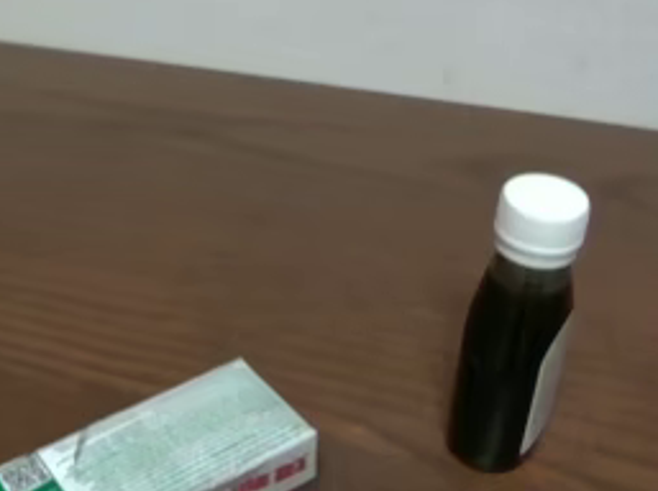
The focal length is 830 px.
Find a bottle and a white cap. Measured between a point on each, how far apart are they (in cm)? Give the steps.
Bottle: at (515, 331), depth: about 28.7 cm
White cap: at (544, 200), depth: about 27.2 cm
Gap across the image: about 4.5 cm
Depth gap = 28.7 - 27.2 = 1.5 cm
Total distance = sqrt(gap across the image^2 + depth gap^2) = sqrt(4.5^2 + 1.5^2) = 4.7 cm
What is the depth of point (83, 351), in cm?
36.7
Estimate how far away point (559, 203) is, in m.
0.27
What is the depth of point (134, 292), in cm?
40.6
